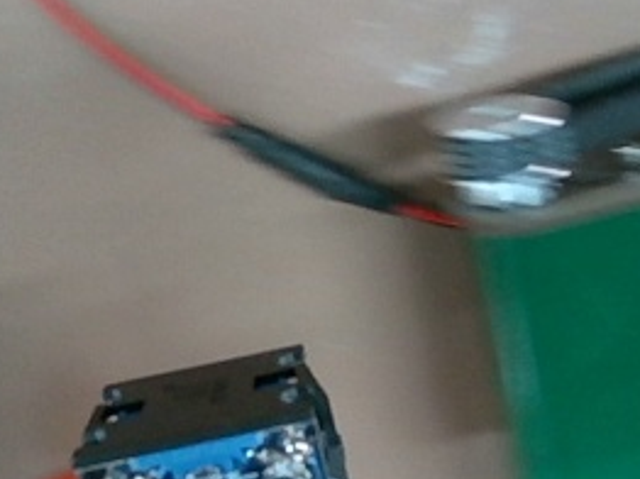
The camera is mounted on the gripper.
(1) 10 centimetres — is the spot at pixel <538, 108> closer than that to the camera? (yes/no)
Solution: No.
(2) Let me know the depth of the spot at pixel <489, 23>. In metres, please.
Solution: 0.279 metres.
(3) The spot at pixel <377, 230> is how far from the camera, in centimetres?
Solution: 29.7 centimetres.
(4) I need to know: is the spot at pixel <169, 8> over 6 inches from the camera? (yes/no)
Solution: Yes.
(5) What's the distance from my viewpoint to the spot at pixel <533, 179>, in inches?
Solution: 9.0 inches.
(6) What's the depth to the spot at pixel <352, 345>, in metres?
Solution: 0.310 metres.
